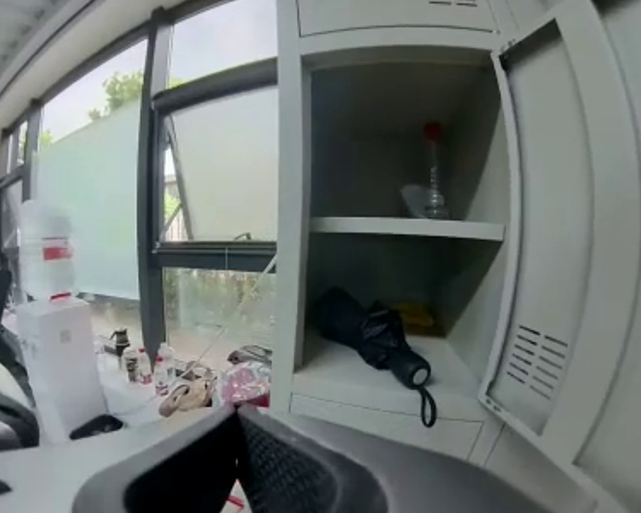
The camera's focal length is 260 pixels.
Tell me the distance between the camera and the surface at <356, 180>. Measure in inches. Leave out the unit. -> 25.5
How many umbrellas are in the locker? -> There is one umbrella in the locker.
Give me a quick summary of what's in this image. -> An open light-coloured locker by a window holds a folded black umbrella and a clear plastic bottle, with a water dispenser and assorted clutter off to the left.
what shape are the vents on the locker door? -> Narrow horizontal slots
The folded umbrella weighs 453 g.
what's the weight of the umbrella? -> The umbrella weighs 453 g.
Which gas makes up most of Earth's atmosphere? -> Nitrogen
